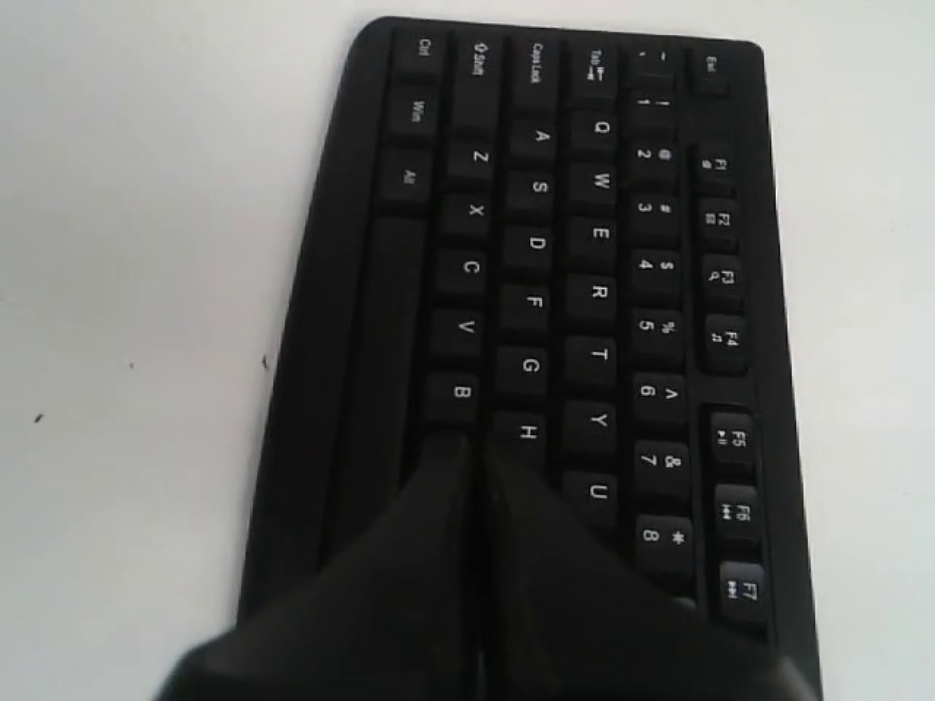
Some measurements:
the keyboard located at x=541, y=269 distance (gripper tips) (centimetres) = 11
